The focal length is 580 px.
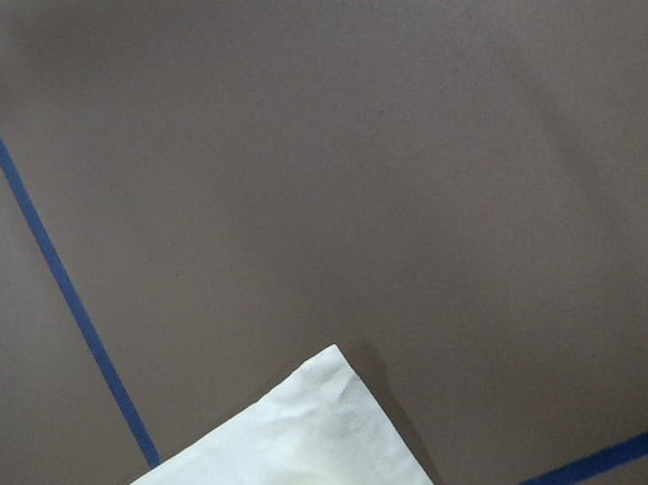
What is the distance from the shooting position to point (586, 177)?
11.05 inches

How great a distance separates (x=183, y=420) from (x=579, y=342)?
0.22 meters

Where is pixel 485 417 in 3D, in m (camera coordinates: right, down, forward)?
(0.081, 0.088, 0.299)

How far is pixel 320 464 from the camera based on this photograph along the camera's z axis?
32.1 cm

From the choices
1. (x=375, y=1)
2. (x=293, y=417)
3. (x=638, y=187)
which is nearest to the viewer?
(x=638, y=187)

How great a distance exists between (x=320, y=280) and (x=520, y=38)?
15.9 cm

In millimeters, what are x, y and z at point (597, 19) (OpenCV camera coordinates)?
(128, -105, 276)

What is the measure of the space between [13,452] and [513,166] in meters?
0.36

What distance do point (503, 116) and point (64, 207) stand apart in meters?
0.27

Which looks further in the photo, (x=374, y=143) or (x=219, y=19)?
(x=219, y=19)

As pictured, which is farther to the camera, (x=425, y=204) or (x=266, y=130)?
(x=266, y=130)

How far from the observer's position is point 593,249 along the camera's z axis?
28.2 centimetres

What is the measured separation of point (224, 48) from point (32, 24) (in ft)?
0.46

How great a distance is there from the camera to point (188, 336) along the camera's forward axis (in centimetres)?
34.5

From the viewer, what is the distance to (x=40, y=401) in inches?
14.83

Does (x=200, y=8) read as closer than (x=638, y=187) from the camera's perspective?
No

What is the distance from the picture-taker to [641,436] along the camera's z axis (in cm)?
27.9

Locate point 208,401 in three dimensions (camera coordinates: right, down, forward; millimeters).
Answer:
(-68, 94, 343)

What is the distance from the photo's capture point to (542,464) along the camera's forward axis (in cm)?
29.2

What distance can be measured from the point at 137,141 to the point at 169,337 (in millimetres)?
121

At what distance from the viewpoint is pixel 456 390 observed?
30.3 cm

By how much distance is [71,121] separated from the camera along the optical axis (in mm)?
361

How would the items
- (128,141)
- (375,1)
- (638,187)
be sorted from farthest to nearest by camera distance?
(128,141)
(375,1)
(638,187)
